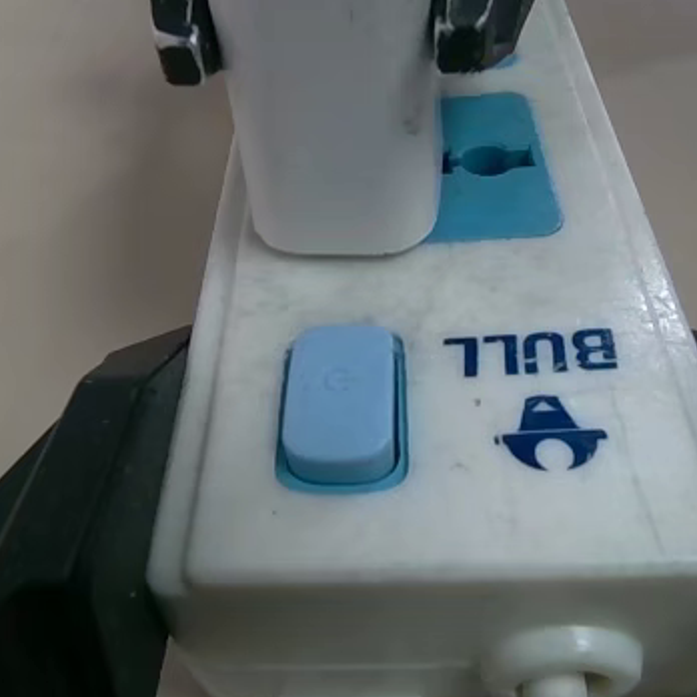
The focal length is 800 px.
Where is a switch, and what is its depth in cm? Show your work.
Pixel: (341, 373)
Edge pixels: (283, 404), (397, 404)
Apparent size = 397 - 283 = 114 px
Real size ~ 1.2 cm
Distance = focal length * real size / apparent size = 800 * 1.2 / 114 = 8.4 cm
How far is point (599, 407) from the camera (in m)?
0.082
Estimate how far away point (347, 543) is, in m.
0.074
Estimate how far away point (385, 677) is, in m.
0.086
